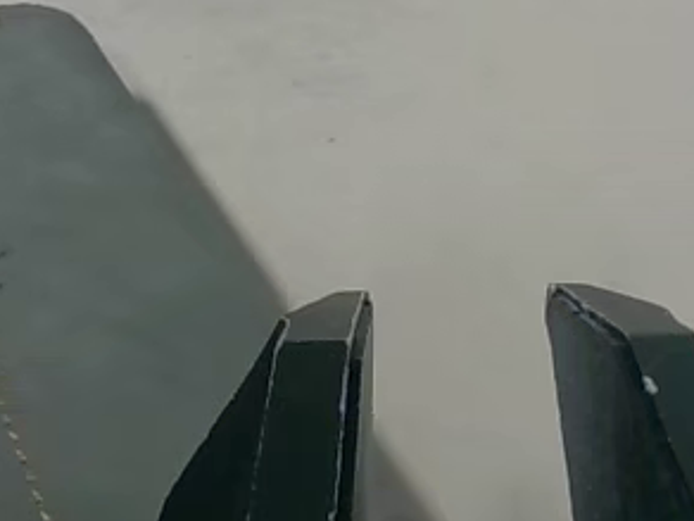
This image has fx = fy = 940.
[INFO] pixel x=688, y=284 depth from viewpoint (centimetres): 20.0
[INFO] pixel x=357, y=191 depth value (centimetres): 21.4
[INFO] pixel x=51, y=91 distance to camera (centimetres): 18.7
